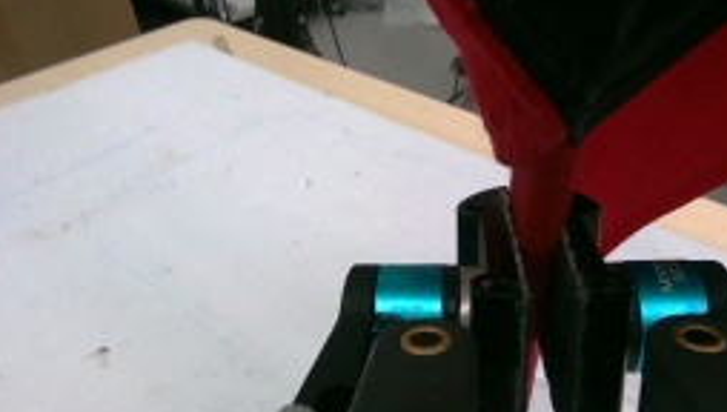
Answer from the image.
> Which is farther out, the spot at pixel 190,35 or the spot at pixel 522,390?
the spot at pixel 190,35
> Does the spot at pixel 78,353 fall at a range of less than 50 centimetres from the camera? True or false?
true
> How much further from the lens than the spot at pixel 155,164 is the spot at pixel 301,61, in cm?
~16 centimetres
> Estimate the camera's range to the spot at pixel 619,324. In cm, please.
~8 centimetres
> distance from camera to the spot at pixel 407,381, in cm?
~6 centimetres
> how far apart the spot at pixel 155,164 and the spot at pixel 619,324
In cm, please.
~41 centimetres
